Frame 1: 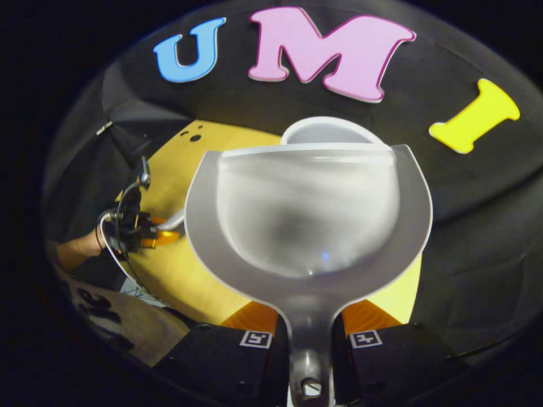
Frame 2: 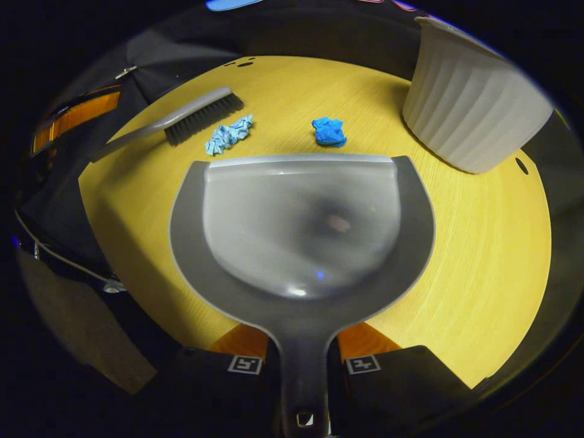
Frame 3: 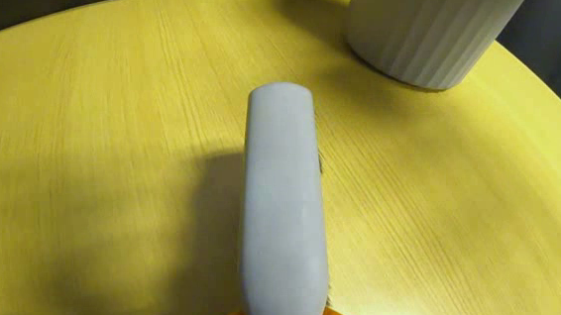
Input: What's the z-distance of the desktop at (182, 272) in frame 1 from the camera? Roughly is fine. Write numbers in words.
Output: Forty-two centimetres.
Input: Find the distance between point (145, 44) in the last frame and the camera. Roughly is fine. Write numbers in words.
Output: Twenty-six centimetres.
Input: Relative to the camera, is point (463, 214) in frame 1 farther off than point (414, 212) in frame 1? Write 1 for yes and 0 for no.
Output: 1
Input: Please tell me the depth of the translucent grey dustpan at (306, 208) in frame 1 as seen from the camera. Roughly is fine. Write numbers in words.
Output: Sixteen centimetres.
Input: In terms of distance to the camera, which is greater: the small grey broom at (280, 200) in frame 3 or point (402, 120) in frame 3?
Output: Point (402, 120) in frame 3.
